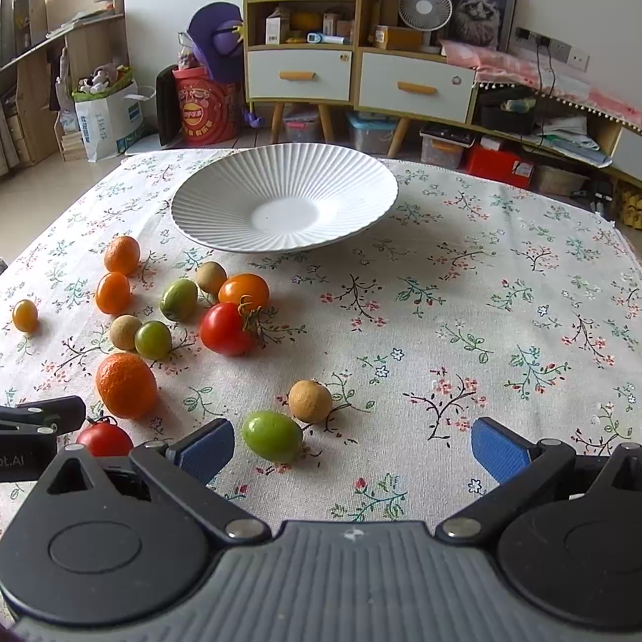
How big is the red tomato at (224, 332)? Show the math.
Actual size: about 3.4 cm
Endpoints: (211, 307), (236, 355)
Size in the image = sqrt((236 - 211)^2 + (355 - 307)^2) = 54 px
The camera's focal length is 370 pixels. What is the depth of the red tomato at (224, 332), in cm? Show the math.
Distance = focal length * actual size / size in the image = 370 * 3.4 / 54 = 23.3 cm
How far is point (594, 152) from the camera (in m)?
0.929
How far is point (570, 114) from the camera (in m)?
0.918
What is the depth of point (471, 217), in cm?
37.8
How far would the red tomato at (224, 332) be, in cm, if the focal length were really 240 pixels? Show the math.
Distance = focal length * actual size / size in the image = 240 * 3.4 / 54 = 15.1 cm
